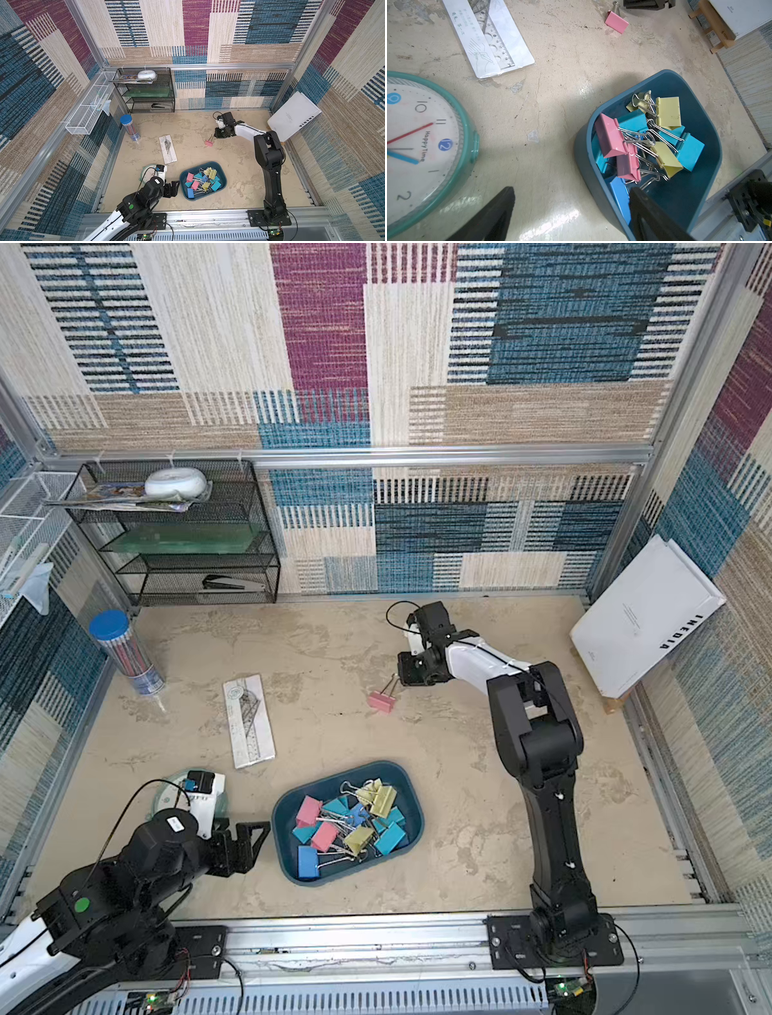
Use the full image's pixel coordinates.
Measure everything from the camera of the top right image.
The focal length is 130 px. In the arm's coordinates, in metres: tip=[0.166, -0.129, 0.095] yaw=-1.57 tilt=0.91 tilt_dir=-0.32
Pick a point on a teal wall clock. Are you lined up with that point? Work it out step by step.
Teal wall clock: at (418, 146)
Where the gripper would land if lowered vertically: (551, 186)
Gap right in the picture ≈ -0.115 m
Gap up in the picture ≈ 0.031 m
Picture right, in the arm's axes = (cos(yaw), sin(yaw)) = (cos(-1.57), sin(-1.57)) = (0.001, -1.000)
Picture up, in the arm's axes = (-sin(yaw), cos(yaw)) = (1.000, 0.001)
Move = gap right × picture right + gap up × picture up = -0.115 × (0.001, -1.000) + 0.031 × (1.000, 0.001) = (0.031, 0.115) m
Goal = tip + move = (0.166, -0.129) + (0.031, 0.115) = (0.197, -0.014) m
Distance to move = √(0.031² + 0.115²) = 0.119 m
Lined up (within 0.02 m)? 0.119 ≥ 0.02, so no
